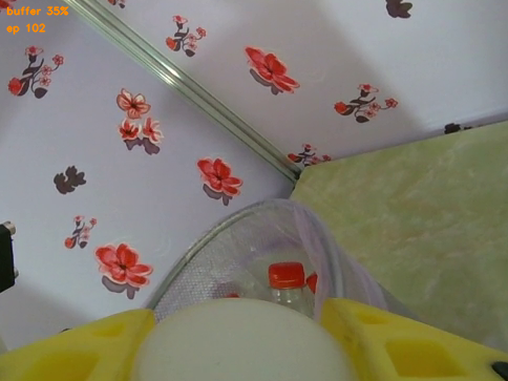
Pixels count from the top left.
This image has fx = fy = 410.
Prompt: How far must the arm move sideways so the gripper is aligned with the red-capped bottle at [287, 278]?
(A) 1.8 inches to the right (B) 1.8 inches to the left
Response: A

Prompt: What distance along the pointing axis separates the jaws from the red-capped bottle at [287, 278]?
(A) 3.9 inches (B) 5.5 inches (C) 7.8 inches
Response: C

